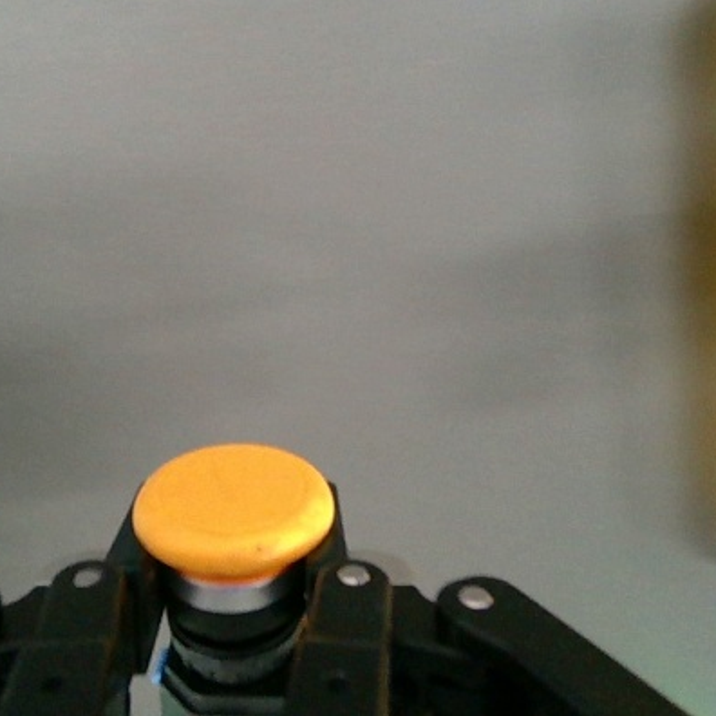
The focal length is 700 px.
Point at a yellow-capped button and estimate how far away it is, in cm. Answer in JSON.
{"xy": [234, 508], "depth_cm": 12.9}
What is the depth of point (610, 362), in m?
0.348
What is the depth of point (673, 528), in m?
0.392
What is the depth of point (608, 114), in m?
0.297
